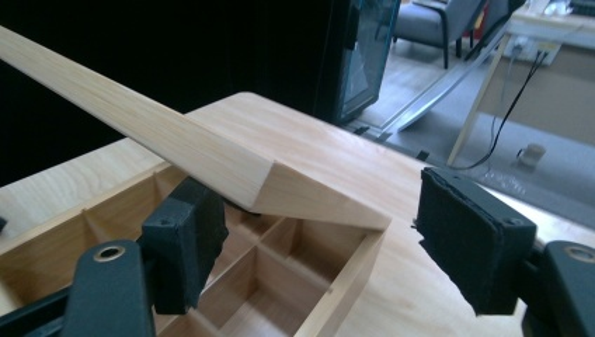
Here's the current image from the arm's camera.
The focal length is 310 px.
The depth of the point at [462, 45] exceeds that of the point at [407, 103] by 1.0 meters.
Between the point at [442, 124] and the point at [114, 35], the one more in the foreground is the point at [114, 35].
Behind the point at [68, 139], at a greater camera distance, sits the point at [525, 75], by 0.4 meters.
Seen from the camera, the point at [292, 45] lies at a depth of 1.4 meters.
